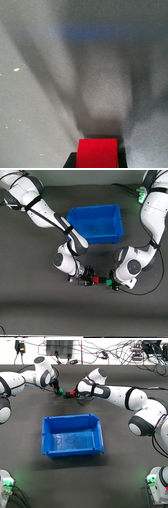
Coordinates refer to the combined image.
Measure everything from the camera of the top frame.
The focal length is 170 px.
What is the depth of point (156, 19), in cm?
9.3
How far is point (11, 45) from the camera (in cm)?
11.0
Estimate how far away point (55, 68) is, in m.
0.119
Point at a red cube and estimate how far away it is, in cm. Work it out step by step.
Pixel: (96, 163)
Edge pixels: (74, 165), (118, 165)
Apparent span = 118 - 74 = 44 px
Actual span ≈ 3.5 cm
Depth = focal length · actual span / apparent span = 170 · 3.5 / 44 = 13.5 cm
